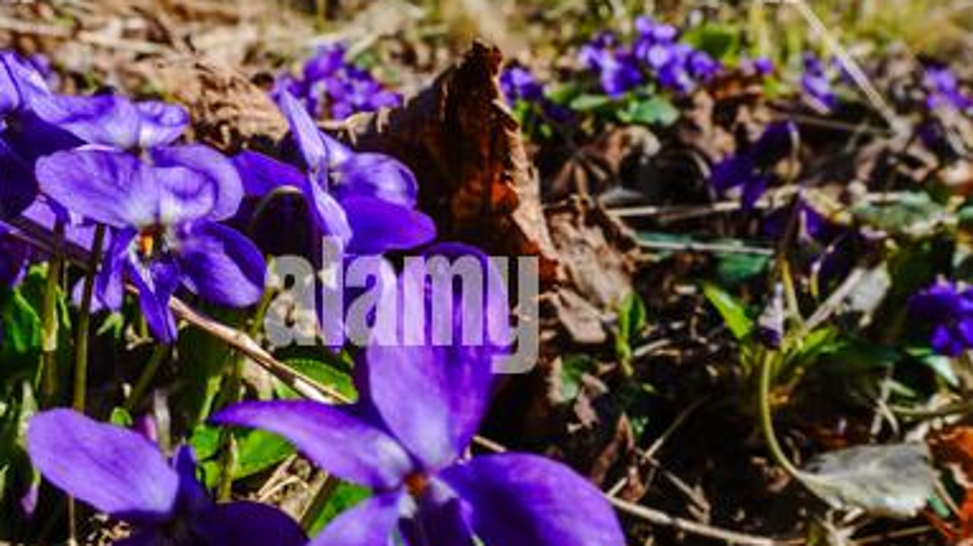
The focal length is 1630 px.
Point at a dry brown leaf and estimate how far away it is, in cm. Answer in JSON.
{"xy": [501, 191], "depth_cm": 16.7}
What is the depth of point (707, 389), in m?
0.182
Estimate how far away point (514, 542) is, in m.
0.103
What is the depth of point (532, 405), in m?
0.168
